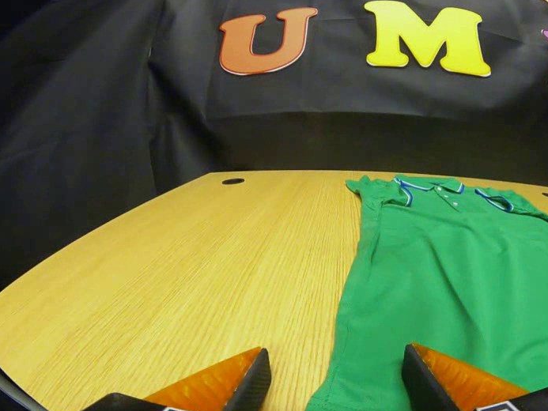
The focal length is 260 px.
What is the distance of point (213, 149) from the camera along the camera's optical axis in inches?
29.32

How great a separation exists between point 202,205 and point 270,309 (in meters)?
0.31

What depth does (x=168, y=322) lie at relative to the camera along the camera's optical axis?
0.16m

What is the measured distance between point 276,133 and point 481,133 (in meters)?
0.56

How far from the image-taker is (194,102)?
0.71 m

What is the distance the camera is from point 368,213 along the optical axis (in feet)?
1.02

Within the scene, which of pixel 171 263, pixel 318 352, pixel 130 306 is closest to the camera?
pixel 318 352

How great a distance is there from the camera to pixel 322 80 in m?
0.59

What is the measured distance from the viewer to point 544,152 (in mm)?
414

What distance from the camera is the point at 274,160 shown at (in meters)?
0.69

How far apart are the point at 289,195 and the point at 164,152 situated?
0.56 m

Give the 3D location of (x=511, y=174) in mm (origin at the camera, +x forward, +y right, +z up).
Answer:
(479, 650, 133)

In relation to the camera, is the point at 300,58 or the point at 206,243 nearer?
the point at 206,243

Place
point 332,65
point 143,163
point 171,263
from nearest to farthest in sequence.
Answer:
point 171,263
point 332,65
point 143,163

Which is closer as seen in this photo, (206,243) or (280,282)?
(280,282)

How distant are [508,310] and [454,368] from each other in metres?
0.10

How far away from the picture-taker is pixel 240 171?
71.6cm

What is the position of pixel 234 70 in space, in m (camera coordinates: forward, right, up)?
(0.651, -0.144, 0.451)

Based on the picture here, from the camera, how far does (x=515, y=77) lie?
0.39 metres

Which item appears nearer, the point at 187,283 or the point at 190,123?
the point at 187,283

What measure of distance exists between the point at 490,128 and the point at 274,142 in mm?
605

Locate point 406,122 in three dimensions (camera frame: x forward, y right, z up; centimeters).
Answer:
(55.4, 31.9, 25.3)

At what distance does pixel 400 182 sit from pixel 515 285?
13.60 inches
